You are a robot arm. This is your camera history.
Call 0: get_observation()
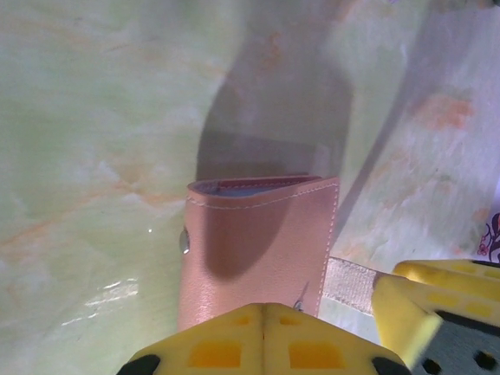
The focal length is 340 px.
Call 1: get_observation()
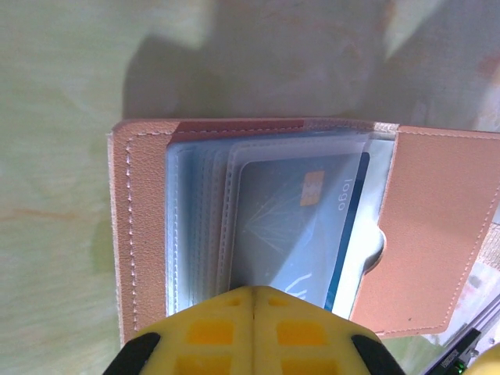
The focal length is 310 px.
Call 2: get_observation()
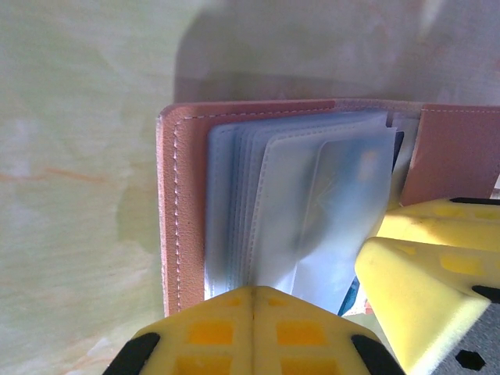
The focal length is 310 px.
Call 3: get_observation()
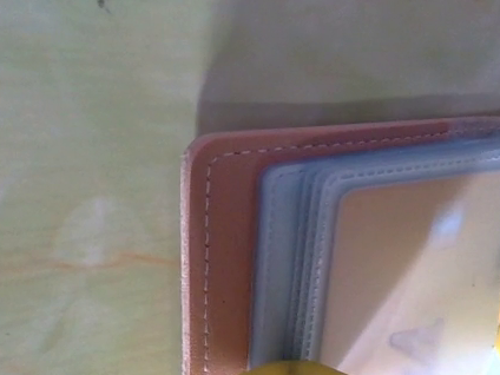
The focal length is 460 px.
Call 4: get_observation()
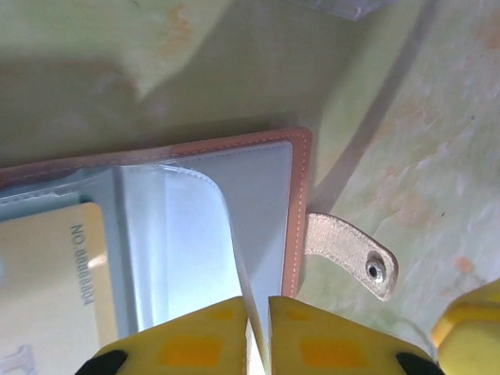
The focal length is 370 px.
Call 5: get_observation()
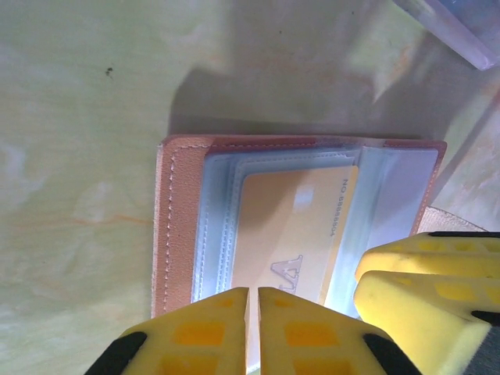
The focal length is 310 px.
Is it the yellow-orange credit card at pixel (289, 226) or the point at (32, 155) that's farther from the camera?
yellow-orange credit card at pixel (289, 226)
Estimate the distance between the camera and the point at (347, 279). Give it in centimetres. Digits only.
15.3
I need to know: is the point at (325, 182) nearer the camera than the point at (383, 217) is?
Yes
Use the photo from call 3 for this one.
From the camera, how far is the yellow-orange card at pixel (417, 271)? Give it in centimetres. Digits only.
9.5
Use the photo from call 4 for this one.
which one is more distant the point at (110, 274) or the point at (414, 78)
point at (414, 78)
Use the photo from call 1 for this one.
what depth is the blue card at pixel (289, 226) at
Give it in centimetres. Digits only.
9.4
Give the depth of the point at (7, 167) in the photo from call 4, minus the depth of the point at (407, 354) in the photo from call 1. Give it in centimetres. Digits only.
-19.3
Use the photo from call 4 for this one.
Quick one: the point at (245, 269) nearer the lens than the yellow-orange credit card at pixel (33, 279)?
No
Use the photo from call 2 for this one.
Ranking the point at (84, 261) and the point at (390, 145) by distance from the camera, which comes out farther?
point at (390, 145)
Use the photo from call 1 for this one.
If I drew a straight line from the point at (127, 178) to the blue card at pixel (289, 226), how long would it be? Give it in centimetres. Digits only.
4.8
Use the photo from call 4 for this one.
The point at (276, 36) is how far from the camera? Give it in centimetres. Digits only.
12.7
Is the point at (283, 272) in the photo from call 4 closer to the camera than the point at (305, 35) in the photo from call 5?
No
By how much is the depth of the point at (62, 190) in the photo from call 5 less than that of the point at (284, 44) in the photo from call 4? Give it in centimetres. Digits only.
5.6
